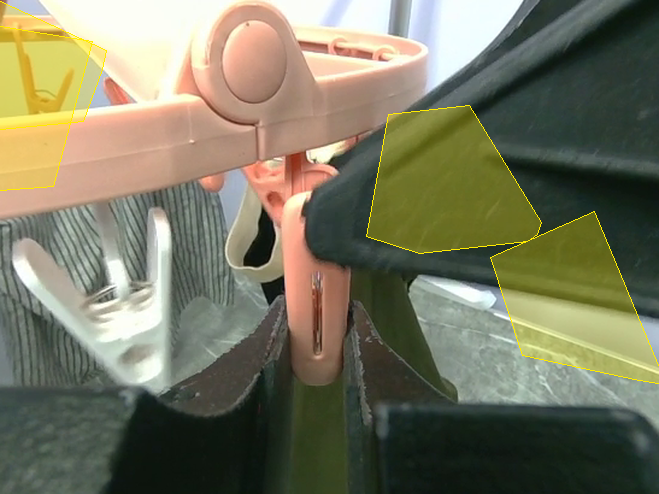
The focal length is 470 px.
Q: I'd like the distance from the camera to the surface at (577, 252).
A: Approximately 8.0 cm
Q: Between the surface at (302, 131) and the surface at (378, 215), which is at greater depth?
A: The surface at (302, 131)
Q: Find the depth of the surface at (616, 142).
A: Approximately 7.5 cm
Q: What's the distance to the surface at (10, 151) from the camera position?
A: Approximately 8.0 cm
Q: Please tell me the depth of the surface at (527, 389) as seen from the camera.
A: Approximately 51.1 cm
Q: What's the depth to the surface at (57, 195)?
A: Approximately 8.5 cm
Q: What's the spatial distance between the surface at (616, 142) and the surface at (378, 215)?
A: Approximately 4.1 cm
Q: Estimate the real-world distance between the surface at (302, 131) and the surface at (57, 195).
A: Approximately 5.3 cm
